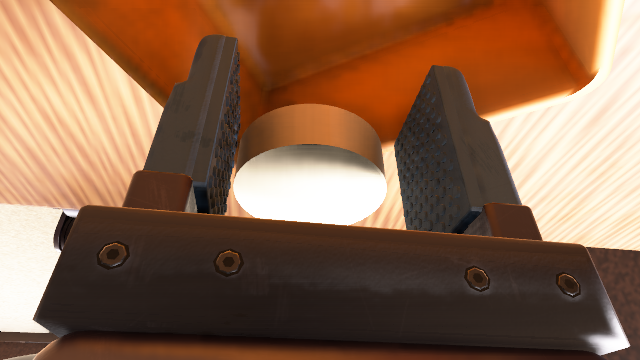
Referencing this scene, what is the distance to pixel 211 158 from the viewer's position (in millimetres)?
83

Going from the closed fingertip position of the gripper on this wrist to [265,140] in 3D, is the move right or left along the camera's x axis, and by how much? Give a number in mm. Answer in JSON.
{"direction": "left", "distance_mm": 20}

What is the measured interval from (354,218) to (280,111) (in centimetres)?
5.4

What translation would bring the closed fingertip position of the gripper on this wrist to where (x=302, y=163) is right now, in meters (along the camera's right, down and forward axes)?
(-0.008, 0.022, 0.000)

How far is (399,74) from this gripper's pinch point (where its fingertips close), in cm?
5.2

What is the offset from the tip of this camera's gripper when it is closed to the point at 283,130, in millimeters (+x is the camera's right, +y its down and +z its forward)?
(-14, 11, -3)

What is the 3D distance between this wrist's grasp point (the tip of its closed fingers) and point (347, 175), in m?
0.027

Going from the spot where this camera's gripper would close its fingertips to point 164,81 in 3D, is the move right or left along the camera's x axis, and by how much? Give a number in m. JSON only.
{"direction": "left", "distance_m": 0.054}

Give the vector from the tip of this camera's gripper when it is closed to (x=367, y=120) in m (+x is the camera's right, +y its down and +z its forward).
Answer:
(0.017, 0.003, 0.031)

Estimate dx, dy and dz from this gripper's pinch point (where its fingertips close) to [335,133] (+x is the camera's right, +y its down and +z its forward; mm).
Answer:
(3, 12, -4)

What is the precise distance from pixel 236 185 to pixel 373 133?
0.053m

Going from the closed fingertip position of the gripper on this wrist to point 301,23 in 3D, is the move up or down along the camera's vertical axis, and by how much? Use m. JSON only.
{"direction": "up", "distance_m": 0.043}

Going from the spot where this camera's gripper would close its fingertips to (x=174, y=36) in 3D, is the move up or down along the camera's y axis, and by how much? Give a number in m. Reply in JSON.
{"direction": "up", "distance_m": 0.025}

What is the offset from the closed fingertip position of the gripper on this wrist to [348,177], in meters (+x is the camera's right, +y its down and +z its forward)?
(0.008, 0.026, 0.006)

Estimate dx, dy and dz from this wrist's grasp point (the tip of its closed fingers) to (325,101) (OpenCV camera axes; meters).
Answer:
(0.000, -0.009, 0.048)

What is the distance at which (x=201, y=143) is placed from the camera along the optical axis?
0.085 m

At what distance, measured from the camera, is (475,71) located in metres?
0.149

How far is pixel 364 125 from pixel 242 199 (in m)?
0.053

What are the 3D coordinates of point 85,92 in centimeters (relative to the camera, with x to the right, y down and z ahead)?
(-13.1, -4.9, 21.6)

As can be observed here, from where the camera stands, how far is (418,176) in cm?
11.7
